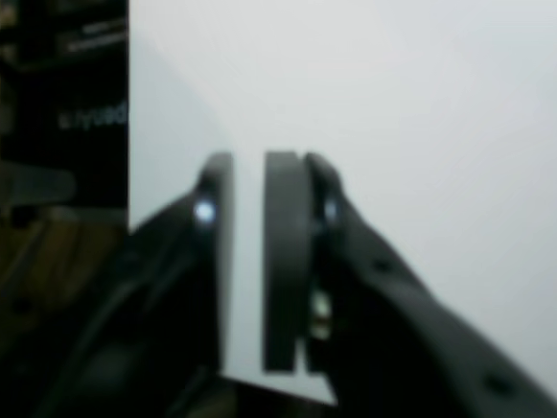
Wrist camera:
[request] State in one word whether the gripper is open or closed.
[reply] Open
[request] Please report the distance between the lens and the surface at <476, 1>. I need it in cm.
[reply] 21.0 cm
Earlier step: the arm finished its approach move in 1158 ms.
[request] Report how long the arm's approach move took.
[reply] The approach move took 1158 ms.
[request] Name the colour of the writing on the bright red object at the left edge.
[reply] That object is black; its writing is whitish.
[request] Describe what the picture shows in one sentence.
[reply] A blurry close-up shows dark gripper fingers in front of a large, plain white surface, with a black object bearing pale lettering and a brown area at the left.
